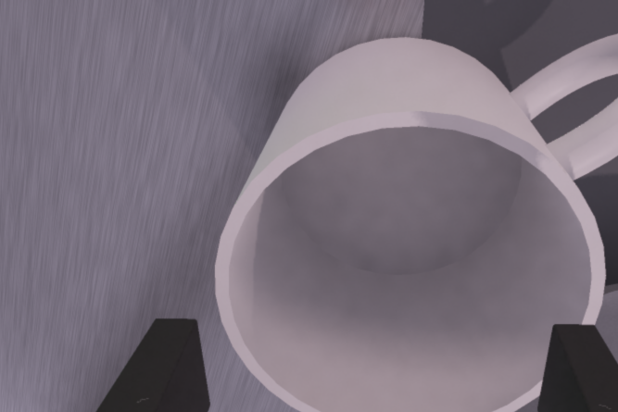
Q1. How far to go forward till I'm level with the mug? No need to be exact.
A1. 0.09 meters

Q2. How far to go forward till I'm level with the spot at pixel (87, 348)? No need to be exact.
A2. 0.09 meters

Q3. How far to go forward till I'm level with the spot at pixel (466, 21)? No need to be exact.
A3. 0.09 meters

